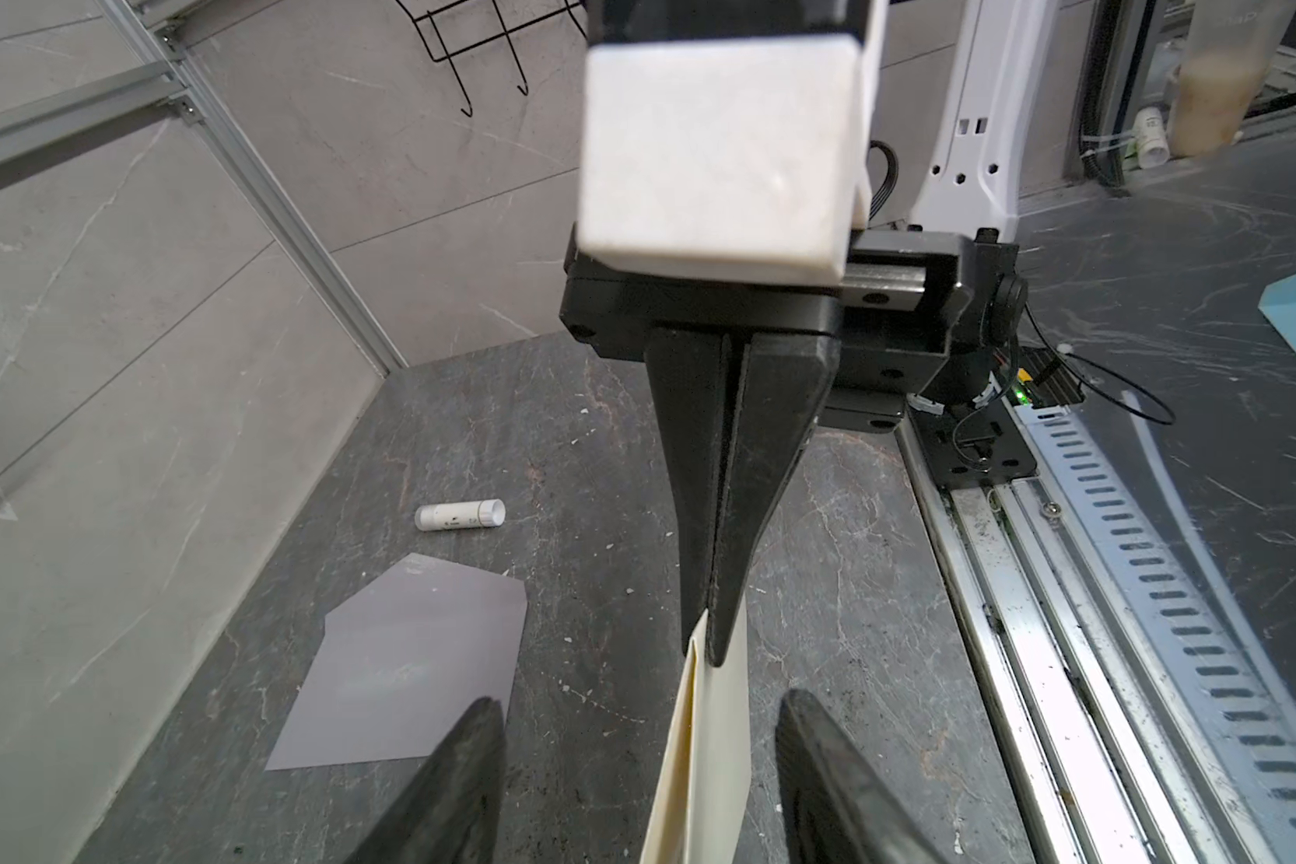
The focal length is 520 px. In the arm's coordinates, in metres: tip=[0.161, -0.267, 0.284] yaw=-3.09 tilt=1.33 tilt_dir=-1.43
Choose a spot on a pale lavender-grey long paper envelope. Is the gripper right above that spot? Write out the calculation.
Pale lavender-grey long paper envelope: pixel (420, 646)
Going straight down, the gripper lands at: (708, 817)
Gap right in the image ≈ -0.296 m
Gap up in the image ≈ 0.196 m
Image right, in the arm's axes = (cos(yaw), sin(yaw)) = (cos(-3.09), sin(-3.09)) = (-0.999, -0.052)
Image up, in the arm's axes = (-sin(yaw), cos(yaw)) = (0.052, -0.999)
Move = gap right × image right + gap up × image up = -0.296 × (-0.999, -0.052) + 0.196 × (0.052, -0.999) = (0.306, -0.180) m
Goal = tip + move = (0.161, -0.267) + (0.306, -0.180) = (0.467, -0.447) m
Distance to move = √(0.306² + (-0.180)²) = 0.355 m
Lined up (within 0.02 m)? 0.355 ≥ 0.02, so no
